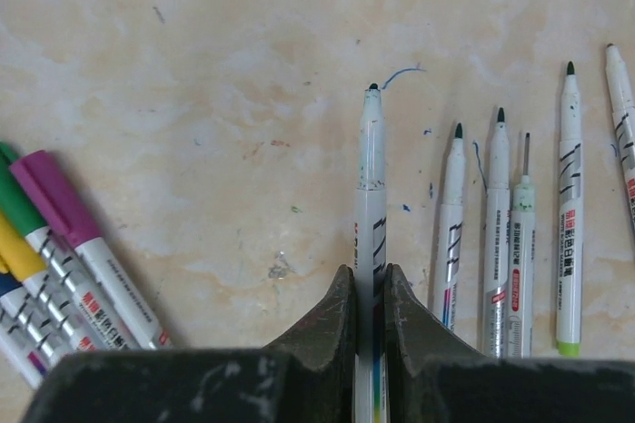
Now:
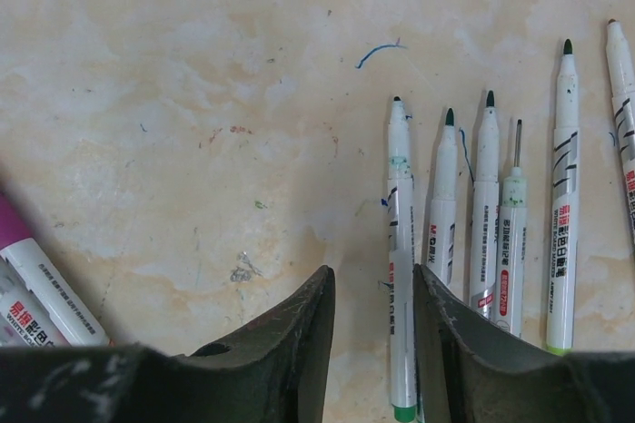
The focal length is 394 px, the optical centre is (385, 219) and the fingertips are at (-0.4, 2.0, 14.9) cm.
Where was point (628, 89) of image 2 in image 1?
[626, 105]
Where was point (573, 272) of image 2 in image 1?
[580, 272]
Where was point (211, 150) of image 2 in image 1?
[254, 161]
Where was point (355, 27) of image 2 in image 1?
[381, 54]
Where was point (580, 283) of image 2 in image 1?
[587, 283]
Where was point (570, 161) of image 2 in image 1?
[574, 170]
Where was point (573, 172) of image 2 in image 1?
[578, 180]
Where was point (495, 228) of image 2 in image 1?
[507, 230]
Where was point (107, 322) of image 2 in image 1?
[160, 312]
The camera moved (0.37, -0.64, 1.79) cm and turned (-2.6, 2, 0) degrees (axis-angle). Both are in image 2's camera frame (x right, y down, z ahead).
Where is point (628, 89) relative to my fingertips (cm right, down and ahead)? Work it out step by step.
Same point in image 1: (626, 105)
Lens distortion: small
Corrected for the turn = (626, 105) rotated by (2.6, -2, 0) degrees = (611, 88)
Shift in x = 611 - 628 = -17 px
Pixels from centre = 611 - 385 = 226 px
Depth = (focal length · move right - pixels from centre · move ahead) / shift = (394 · 0.37 - 226 · 1.79) / (-17) = (145.78 - 404.54) / (-17) = -258.76 / (-17) = 15.2 cm
Right of the camera ≈ 9.5 cm
Down from the camera ≈ -5.1 cm
Offset = (right, down, depth) - fingertips = (9.5, -5.1, 15.2) - (-0.4, 2.0, 14.9) = (9.9, -7.1, 0.3) cm
Between the fingers? no
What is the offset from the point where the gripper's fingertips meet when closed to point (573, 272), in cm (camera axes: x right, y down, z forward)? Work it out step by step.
Same point in image 1: (580, 272)
Lens distortion: small
Corrected for the turn = (580, 272) rotated by (2.6, -2, 0) degrees = (562, 253)
Shift in y = 253 - 272 = -19 px
Pixels from centre = 253 - 219 = 34 px
Depth = (focal length · move down - pixels from centre · move ahead) / shift = (394 · (-0.64) - 34 · 1.79) / (-19) = (-252.16 - 60.86) / (-19) = -313.02 / (-19) = 16.5 cm
Right of the camera = (x - centre x) · depth / focal length = (573 - 385) · 16.5 / 394 = 7.9 cm
Down from the camera = (y - centre y) · depth / focal length = (272 - 219) · 16.5 / 394 = 2.2 cm
Offset = (right, down, depth) - fingertips = (7.9, 2.2, 16.5) - (-0.4, 2.0, 14.9) = (8.3, 0.2, 1.6) cm
Between the fingers? no
